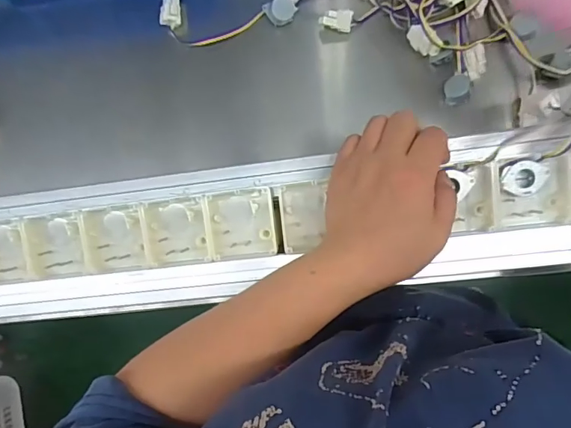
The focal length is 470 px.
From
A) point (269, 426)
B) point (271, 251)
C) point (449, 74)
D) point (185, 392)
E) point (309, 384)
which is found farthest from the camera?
point (449, 74)

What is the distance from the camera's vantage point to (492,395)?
8.62 inches

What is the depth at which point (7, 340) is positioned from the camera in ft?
4.544

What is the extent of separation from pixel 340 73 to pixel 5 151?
51.8 centimetres

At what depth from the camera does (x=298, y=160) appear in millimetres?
381

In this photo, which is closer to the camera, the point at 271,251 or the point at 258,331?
the point at 258,331

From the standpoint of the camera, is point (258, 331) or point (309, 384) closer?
point (309, 384)

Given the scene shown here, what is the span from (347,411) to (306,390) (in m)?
0.026

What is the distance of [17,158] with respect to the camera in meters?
0.582

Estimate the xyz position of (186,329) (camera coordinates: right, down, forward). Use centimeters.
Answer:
(-6.9, 8.1, 31.8)

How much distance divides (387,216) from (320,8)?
1.440 feet

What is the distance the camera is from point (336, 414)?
8.71 inches

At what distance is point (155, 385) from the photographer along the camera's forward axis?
0.293 metres

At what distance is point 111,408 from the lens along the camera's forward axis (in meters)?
0.276

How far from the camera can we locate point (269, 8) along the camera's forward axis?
492 millimetres

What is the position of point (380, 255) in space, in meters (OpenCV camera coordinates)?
(0.061, 0.028, 0.304)

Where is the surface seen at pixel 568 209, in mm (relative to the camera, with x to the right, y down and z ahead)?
(199, -2, 338)

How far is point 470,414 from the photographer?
0.701ft

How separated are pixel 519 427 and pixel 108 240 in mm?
312

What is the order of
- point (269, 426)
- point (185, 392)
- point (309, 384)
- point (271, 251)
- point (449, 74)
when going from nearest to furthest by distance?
point (269, 426) → point (309, 384) → point (185, 392) → point (271, 251) → point (449, 74)

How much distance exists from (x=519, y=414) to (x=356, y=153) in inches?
7.32

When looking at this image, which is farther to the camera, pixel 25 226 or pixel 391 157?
pixel 25 226
